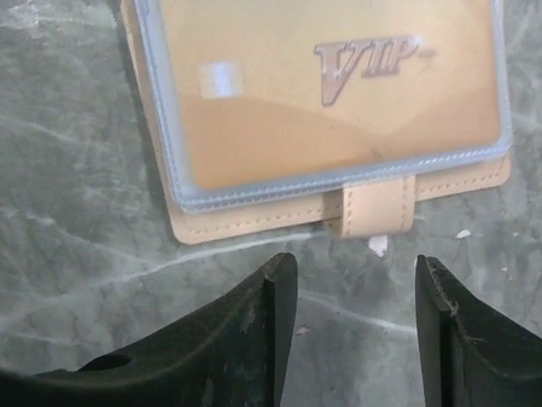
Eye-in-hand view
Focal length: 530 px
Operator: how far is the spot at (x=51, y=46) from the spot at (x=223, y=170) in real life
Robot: 5.4 cm
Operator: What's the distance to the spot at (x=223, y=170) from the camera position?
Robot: 14.4 cm
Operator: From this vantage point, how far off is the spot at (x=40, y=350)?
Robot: 16.9 cm
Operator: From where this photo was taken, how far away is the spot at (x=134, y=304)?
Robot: 16.7 cm
